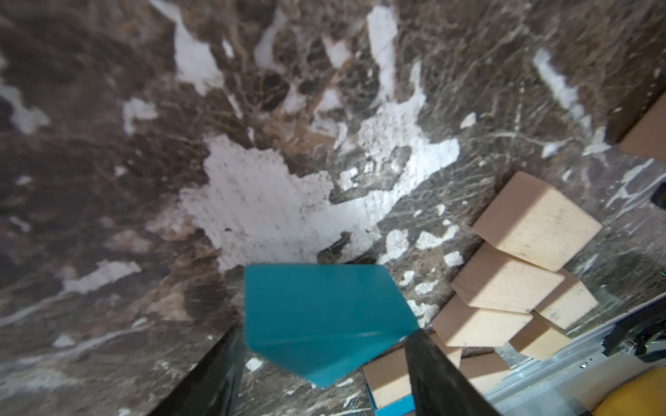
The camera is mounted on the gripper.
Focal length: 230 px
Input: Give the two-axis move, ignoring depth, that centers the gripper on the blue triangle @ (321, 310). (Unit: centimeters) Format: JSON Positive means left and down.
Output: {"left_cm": 0.2, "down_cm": -2.8}
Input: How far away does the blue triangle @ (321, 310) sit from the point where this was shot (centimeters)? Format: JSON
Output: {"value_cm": 7.4}
